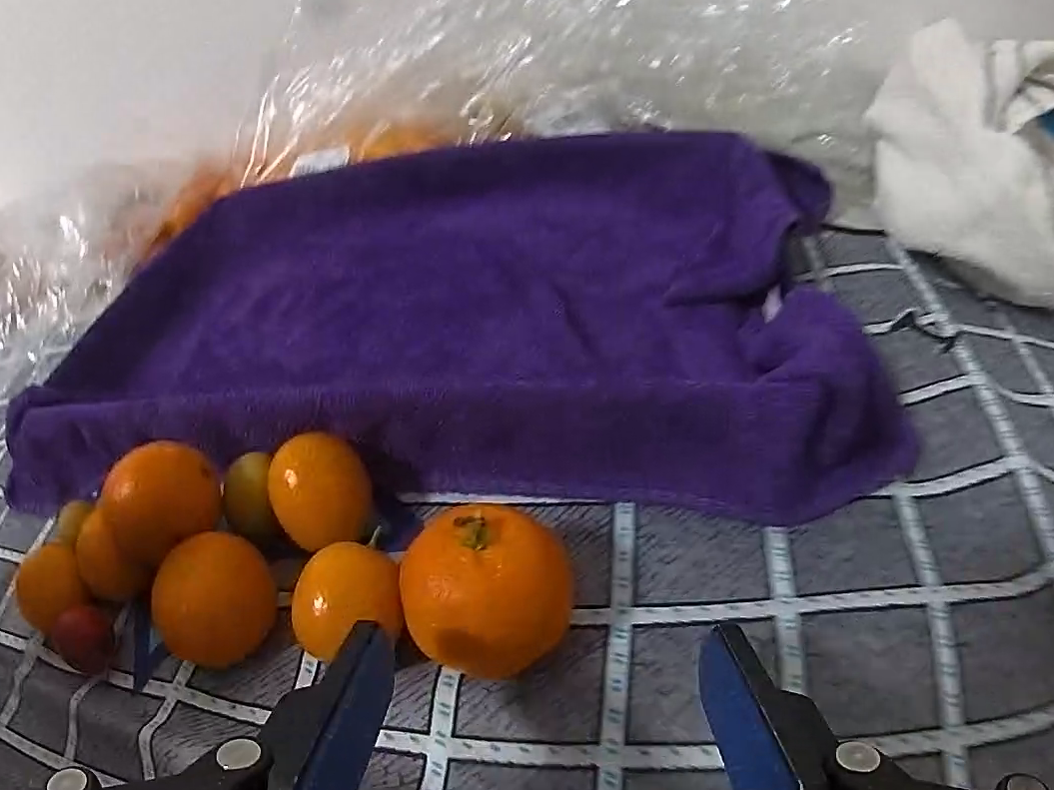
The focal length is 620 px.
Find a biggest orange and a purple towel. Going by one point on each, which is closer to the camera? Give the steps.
Biggest orange: pixel (484, 588), depth: about 13.5 cm
Purple towel: pixel (462, 318), depth: about 24.6 cm
Compare the depths: 13.5 < 24.6
Answer: biggest orange
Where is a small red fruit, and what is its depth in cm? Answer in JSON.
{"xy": [80, 634], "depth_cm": 15.7}
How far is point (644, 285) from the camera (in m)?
0.24
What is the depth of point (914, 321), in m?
0.21
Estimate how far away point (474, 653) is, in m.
0.14
